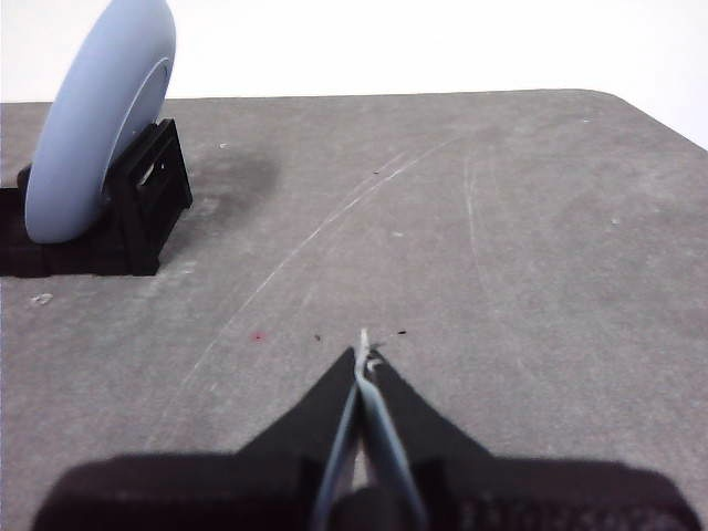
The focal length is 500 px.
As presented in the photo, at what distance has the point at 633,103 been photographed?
759mm

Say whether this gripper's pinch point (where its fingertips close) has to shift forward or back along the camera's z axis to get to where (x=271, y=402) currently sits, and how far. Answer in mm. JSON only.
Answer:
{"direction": "forward", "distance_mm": 134}

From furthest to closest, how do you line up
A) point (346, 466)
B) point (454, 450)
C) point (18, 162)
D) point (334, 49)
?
1. point (334, 49)
2. point (18, 162)
3. point (346, 466)
4. point (454, 450)

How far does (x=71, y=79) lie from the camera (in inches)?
10.62

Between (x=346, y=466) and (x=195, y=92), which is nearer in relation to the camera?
(x=346, y=466)

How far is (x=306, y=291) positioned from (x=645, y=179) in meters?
0.365

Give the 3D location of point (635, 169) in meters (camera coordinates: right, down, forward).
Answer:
(0.281, -0.097, 0.516)

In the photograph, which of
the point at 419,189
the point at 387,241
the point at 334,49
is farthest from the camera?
the point at 334,49

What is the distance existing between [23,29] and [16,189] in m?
0.381

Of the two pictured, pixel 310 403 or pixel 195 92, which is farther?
pixel 195 92

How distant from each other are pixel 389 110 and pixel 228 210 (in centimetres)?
33.6

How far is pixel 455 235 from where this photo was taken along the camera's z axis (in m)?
0.412

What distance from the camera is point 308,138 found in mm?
602

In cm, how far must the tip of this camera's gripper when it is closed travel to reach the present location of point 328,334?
18.0

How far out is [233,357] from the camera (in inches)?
11.64

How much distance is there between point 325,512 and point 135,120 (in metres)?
0.323

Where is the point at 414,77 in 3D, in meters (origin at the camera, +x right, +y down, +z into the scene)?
(0.075, -0.273, 0.732)

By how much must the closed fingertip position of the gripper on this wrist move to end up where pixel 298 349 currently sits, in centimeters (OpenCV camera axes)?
(-3.9, 2.6, 16.8)

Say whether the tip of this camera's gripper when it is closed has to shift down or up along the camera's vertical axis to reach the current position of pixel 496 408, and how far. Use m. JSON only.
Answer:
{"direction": "down", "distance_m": 0.051}

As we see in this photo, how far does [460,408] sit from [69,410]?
206 millimetres

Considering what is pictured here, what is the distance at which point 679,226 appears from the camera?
1.382 feet

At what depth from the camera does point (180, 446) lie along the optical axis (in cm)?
24.5

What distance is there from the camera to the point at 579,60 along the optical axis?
2.375ft

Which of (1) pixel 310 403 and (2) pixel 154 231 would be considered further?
(2) pixel 154 231

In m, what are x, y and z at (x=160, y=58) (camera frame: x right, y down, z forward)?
(-0.135, -0.138, 0.335)

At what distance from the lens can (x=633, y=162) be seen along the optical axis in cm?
53.3

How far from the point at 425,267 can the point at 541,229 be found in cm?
11.6
